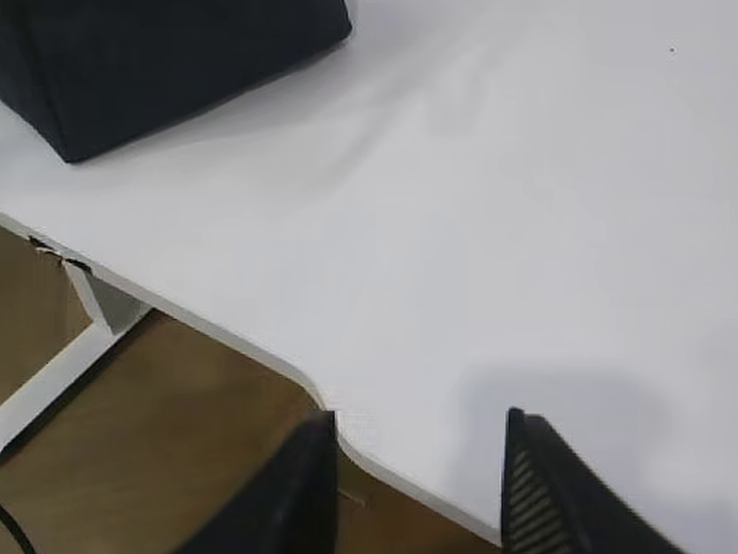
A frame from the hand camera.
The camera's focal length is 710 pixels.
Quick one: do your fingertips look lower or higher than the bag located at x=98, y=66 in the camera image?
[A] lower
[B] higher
[A] lower
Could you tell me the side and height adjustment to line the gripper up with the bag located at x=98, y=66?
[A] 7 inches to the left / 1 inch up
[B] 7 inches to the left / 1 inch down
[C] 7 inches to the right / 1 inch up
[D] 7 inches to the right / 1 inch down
[A] 7 inches to the left / 1 inch up
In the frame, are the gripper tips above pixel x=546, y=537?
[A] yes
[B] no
[A] yes
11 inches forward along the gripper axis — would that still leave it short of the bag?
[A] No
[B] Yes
[B] Yes
